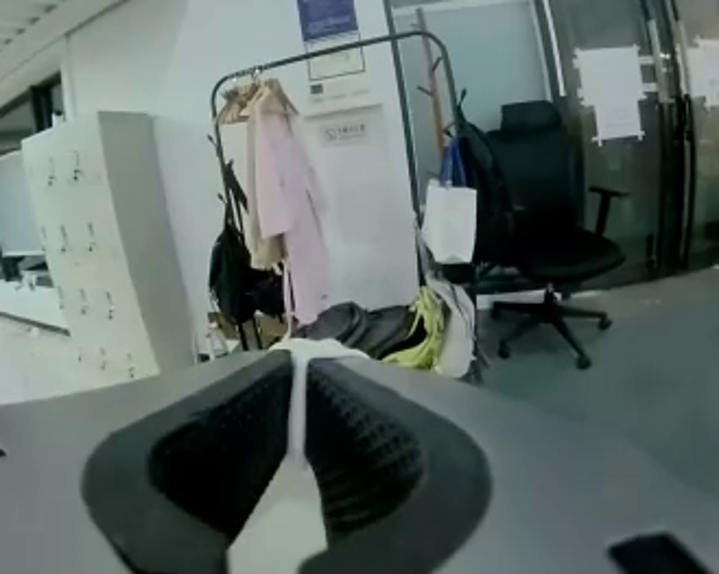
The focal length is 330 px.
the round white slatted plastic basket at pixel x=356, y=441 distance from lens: Not visible.
the black office chair distance to camera: 1.8 meters.
